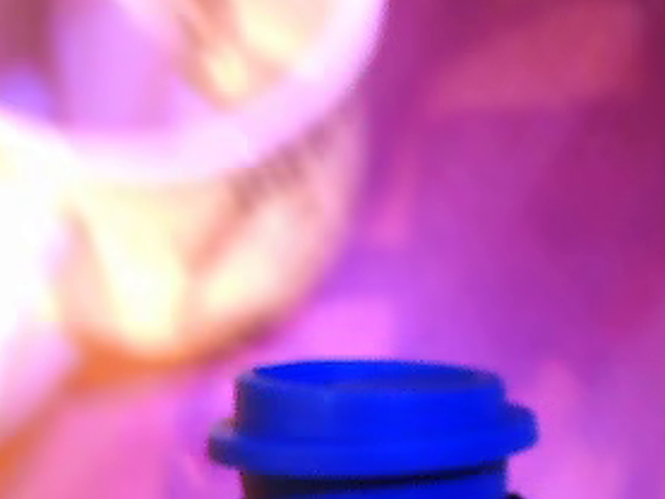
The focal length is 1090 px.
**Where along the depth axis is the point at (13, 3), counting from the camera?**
22.0 cm, roughly.

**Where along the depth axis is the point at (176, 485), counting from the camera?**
23.9 cm, roughly.

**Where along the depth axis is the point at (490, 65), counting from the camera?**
28.9 cm, roughly.

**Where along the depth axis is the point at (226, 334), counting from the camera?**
24.2 cm, roughly.

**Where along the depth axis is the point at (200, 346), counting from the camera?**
24.8 cm, roughly.

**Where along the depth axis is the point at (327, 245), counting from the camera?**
23.6 cm, roughly.

